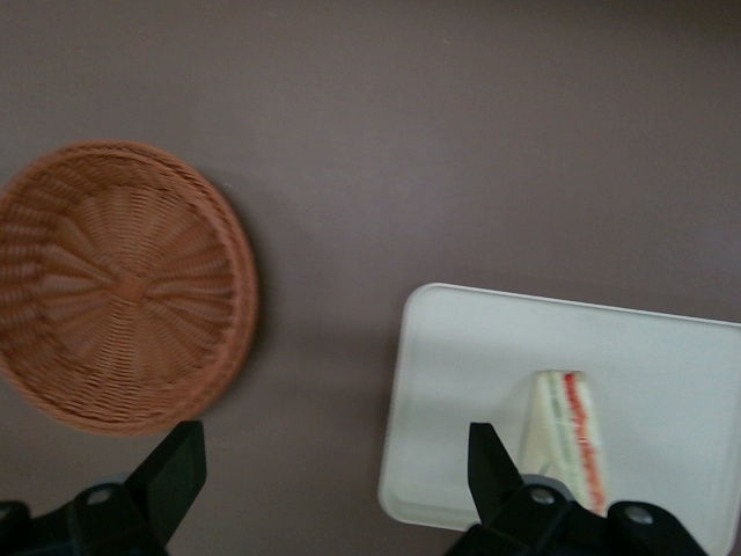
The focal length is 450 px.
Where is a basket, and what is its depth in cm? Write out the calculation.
Pixel: (116, 284)
Opposite edges: (129, 143), (129, 434)
Size in pixels = 434 − 143 = 291 px
Physical size ≈ 28.9 cm
Depth = focal length × physical size / size in pixels = 450 × 28.9 / 291 = 44.7 cm
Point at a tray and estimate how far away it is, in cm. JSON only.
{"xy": [672, 359], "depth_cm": 47.1}
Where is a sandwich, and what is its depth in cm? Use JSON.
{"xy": [566, 434], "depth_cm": 43.5}
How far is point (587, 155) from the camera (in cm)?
46.2
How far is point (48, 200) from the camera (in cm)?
45.9
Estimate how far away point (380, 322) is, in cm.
48.5
